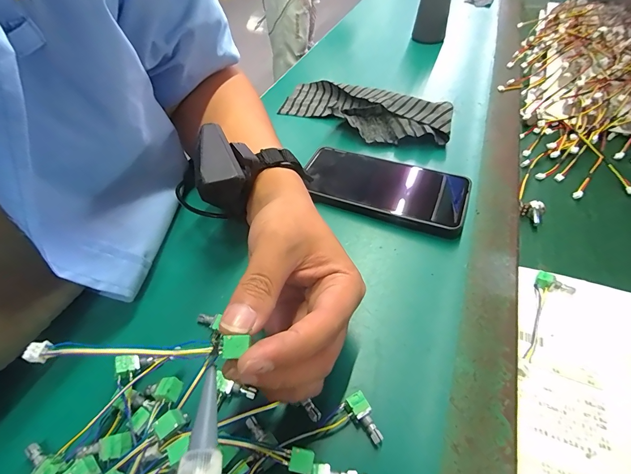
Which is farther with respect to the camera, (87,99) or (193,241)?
(193,241)

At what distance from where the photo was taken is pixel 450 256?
0.924 feet

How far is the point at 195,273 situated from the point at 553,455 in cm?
28.0

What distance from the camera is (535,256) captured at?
30.1 cm

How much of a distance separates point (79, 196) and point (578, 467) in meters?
0.36

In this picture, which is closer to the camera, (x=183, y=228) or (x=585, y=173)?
(x=183, y=228)

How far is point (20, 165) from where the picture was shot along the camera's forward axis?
15.3cm

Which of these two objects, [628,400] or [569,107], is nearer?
[628,400]

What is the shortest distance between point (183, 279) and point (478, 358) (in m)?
0.23

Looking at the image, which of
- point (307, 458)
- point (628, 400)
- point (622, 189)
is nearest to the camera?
point (307, 458)

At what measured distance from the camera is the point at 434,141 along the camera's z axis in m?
0.38

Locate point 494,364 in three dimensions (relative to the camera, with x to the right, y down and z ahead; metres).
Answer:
(0.122, 0.087, 0.225)

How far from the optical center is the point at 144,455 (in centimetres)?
18.2

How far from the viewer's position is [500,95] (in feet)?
1.55

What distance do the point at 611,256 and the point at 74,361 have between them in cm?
45.0

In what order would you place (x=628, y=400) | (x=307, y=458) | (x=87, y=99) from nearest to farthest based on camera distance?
(x=307, y=458)
(x=87, y=99)
(x=628, y=400)

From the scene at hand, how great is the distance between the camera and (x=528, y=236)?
320 millimetres

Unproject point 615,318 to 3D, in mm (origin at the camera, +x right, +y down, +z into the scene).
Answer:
(233, 63, 256)

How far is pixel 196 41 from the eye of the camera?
0.948ft

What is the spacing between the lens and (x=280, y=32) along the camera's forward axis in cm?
123.9

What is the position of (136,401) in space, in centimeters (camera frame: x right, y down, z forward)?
(-11.1, 10.2, 20.6)

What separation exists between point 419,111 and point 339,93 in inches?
5.05

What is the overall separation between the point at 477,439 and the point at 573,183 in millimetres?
306
